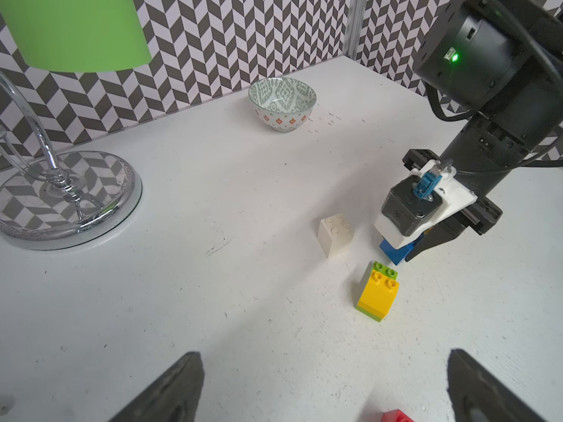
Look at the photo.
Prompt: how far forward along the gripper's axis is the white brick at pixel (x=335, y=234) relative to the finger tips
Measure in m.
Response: Approximately 0.191 metres

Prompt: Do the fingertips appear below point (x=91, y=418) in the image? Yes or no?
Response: No

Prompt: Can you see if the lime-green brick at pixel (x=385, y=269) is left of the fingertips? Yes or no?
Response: No

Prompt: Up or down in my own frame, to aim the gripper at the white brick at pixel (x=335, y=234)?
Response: Down

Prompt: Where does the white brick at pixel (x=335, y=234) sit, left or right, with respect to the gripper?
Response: Right

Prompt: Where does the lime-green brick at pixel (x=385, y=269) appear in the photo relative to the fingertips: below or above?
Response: Above

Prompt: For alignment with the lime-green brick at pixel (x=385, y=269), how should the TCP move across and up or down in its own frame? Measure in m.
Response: Right by 0.084 metres; down by 0.093 metres

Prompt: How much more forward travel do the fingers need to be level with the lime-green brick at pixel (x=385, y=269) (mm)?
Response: Approximately 159 millimetres

